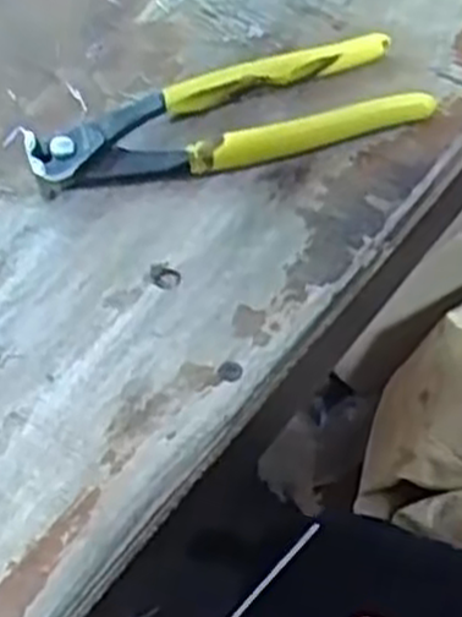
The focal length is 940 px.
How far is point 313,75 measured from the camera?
1.404 feet

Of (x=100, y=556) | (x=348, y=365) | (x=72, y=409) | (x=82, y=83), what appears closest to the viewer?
(x=100, y=556)

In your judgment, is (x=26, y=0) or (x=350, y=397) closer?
(x=26, y=0)

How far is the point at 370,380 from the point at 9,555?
695 mm

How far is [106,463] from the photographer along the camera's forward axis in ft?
1.027

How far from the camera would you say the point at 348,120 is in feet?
1.300

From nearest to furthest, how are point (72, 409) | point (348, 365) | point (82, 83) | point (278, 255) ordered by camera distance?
point (72, 409)
point (278, 255)
point (82, 83)
point (348, 365)

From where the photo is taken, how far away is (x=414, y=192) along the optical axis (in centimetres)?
38.4

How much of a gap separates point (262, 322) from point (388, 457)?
0.449 m

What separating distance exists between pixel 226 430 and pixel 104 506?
1.95 inches

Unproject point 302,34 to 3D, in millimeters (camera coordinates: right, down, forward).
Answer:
(35, -129, 466)

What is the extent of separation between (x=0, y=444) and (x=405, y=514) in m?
0.471

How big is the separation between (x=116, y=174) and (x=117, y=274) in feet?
0.155

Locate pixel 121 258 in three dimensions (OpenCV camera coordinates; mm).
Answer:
(-42, -19, 372)

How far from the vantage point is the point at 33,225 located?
38.5cm

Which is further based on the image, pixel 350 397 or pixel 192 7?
pixel 350 397

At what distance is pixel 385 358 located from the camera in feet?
3.097

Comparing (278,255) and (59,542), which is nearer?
(59,542)

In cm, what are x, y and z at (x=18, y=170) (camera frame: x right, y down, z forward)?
(-8.7, -5.6, 40.3)

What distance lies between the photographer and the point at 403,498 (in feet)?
2.443

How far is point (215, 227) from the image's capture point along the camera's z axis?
1.245 feet

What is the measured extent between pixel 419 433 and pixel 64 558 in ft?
1.554

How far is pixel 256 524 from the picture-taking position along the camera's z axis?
1.115 m
